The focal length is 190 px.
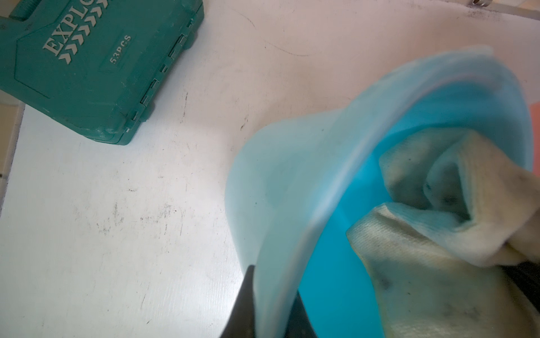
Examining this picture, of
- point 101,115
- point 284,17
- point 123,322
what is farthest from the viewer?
point 284,17

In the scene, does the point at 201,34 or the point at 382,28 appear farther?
the point at 382,28

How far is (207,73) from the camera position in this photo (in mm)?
300

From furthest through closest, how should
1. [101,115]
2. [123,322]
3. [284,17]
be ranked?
[284,17] → [123,322] → [101,115]

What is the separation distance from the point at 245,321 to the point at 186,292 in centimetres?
26.4

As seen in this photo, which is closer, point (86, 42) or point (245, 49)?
point (86, 42)

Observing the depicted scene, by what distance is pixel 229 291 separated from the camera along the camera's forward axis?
0.274 metres

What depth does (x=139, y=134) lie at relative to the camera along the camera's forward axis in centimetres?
28.2

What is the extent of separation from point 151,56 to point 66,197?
0.728 feet

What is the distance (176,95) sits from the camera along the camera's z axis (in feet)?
0.959

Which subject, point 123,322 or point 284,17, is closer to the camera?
point 123,322

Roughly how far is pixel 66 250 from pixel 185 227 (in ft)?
0.531

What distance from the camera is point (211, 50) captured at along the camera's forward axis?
30.4 cm

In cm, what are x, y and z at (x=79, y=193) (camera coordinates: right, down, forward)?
(-27.1, 3.4, 26.9)

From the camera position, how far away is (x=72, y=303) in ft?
0.838

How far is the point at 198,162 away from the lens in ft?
0.938

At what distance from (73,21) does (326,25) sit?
1.184ft

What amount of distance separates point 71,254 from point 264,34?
0.422 meters

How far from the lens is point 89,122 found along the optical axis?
0.226 m

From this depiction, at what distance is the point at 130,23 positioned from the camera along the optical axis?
24.0cm

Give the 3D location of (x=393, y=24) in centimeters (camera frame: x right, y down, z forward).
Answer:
(22.3, -24.0, 33.6)

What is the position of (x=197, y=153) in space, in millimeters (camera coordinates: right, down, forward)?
(-108, -21, 287)

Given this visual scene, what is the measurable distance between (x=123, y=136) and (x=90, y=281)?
193 mm
